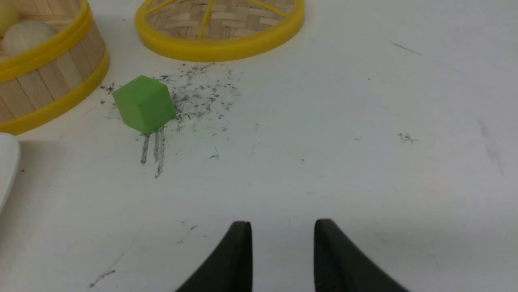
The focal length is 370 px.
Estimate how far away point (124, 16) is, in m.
0.512
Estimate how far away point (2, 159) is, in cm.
28.8
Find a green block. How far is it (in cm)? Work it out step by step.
Pixel: (143, 103)
Opposite edges: (132, 80), (159, 129)
Size in pixels = √((159 - 132)² + (129 - 80)²) = 56 px
Real size ≈ 4.8 cm
Distance from the camera = focal length · real size / size in pixels = 370 · 4.8 / 56 = 31.7 cm
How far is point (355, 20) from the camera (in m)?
0.461
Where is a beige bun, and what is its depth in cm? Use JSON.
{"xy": [26, 37], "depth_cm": 35.5}
